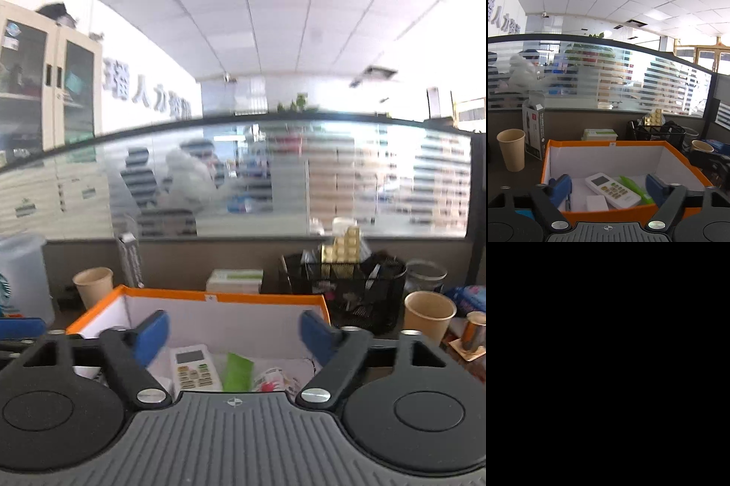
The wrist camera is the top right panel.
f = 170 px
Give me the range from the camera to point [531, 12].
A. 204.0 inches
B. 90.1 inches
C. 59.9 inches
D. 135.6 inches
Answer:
D. 135.6 inches
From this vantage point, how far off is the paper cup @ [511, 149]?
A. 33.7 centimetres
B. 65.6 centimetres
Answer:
A. 33.7 centimetres
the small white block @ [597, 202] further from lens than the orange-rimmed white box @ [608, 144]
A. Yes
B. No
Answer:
B. No
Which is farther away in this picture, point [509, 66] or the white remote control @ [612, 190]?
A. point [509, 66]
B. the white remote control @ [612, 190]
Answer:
A. point [509, 66]
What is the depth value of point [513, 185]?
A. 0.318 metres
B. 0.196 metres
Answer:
A. 0.318 metres
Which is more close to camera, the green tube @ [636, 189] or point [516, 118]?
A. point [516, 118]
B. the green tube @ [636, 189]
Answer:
B. the green tube @ [636, 189]
